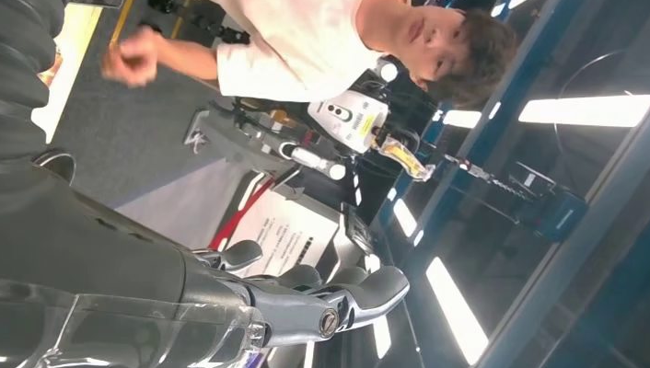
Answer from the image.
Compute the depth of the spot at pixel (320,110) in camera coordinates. 203.0 cm or so.
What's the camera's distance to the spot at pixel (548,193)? 207.0 cm.
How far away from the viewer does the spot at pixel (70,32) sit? 51.0 cm from the camera.
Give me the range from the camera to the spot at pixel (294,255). Looks like 805.3 cm.
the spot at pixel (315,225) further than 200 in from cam yes
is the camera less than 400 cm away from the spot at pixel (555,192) yes
